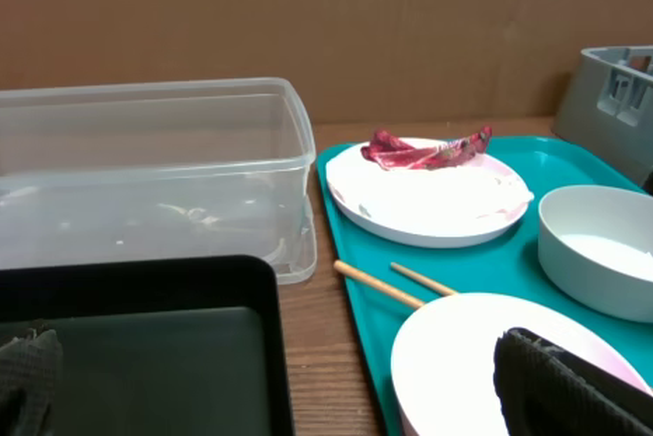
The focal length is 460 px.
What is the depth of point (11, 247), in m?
0.32
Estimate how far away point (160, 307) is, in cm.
32.4
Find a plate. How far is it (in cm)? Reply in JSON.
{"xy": [436, 209], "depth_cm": 41.5}
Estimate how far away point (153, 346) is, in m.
0.30
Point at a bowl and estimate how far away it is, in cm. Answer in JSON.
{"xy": [632, 254], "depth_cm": 35.6}
